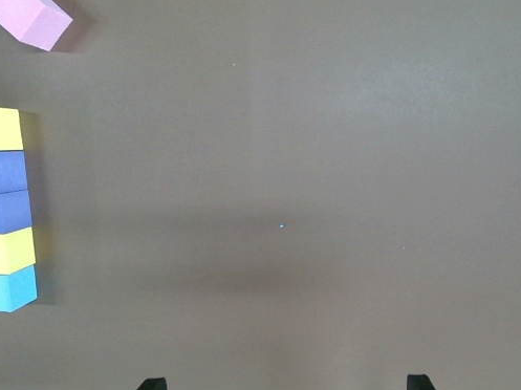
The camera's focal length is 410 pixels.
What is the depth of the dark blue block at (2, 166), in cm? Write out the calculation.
Actual size ≈ 5.9 cm
Edge pixels: (2, 151), (2, 192)
Apparent size = 192 - 151 = 41 px
Distance = focal length * actual size / apparent size = 410 * 5.9 / 41 = 59.0 cm
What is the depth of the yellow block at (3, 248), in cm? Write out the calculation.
Actual size ≈ 6.0 cm
Edge pixels: (2, 234), (7, 274)
Apparent size = sqrt((7 - 2)^2 + (274 - 234)^2) = 40 px
Distance = focal length * actual size / apparent size = 410 * 6.0 / 40 = 61.5 cm
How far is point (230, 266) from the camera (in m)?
0.656
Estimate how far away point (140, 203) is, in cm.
63.6
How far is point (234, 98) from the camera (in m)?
0.595
